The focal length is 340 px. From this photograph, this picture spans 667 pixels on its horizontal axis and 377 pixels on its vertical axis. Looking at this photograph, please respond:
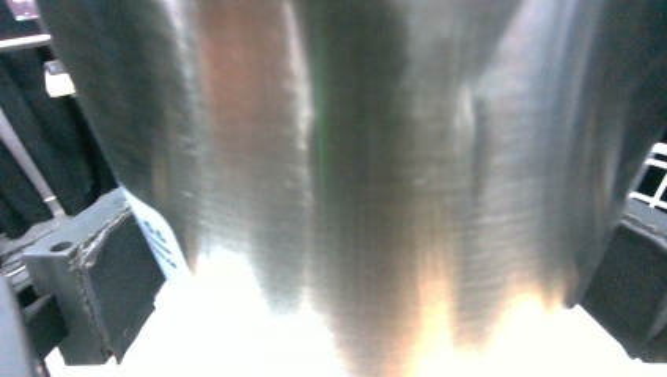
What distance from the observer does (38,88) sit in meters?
1.695
